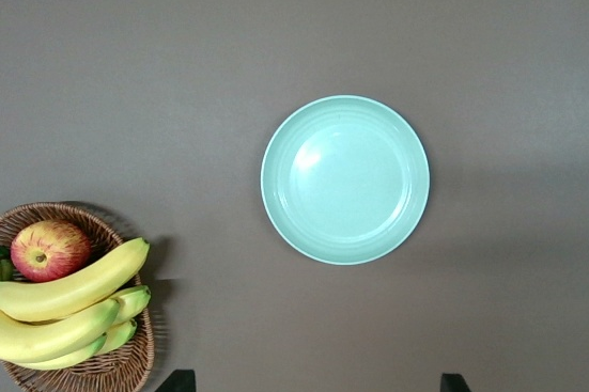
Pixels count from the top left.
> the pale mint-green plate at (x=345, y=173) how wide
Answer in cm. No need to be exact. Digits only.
20
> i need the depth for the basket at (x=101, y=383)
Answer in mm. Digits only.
554
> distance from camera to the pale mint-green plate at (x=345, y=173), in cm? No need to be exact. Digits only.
51
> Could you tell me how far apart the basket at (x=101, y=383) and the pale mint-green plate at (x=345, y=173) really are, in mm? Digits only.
433
